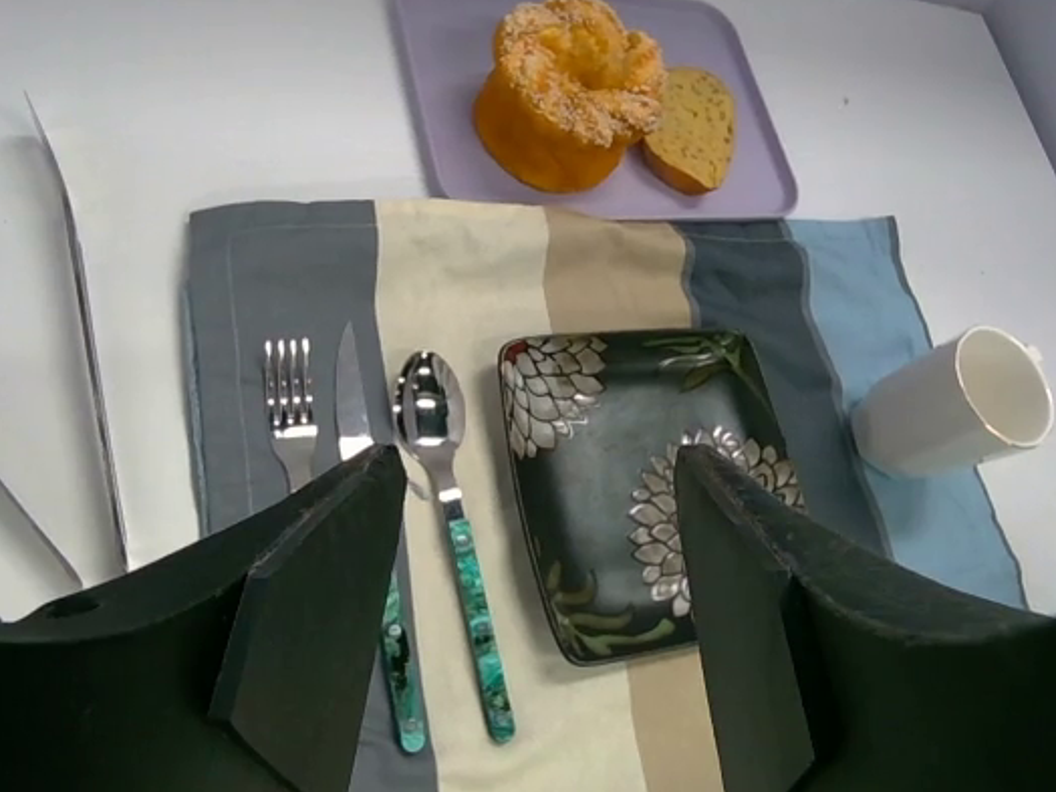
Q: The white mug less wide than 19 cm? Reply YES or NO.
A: YES.
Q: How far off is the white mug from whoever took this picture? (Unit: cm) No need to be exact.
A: 48 cm.
